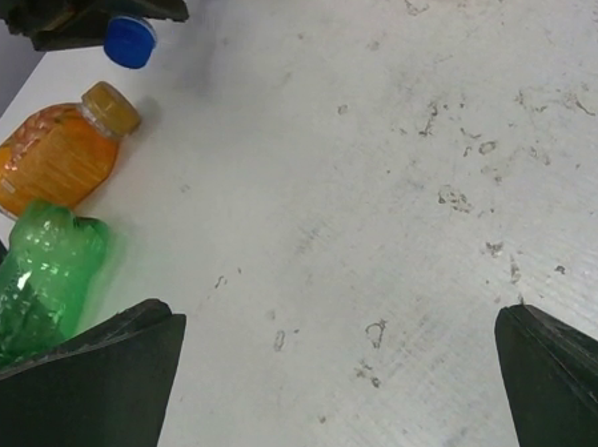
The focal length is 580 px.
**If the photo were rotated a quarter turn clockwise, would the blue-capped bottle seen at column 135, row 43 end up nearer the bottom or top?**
Top

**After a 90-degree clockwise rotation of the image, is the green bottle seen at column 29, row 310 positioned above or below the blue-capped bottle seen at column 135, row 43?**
Above

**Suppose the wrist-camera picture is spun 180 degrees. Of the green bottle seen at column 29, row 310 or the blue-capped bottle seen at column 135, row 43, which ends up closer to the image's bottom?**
The blue-capped bottle

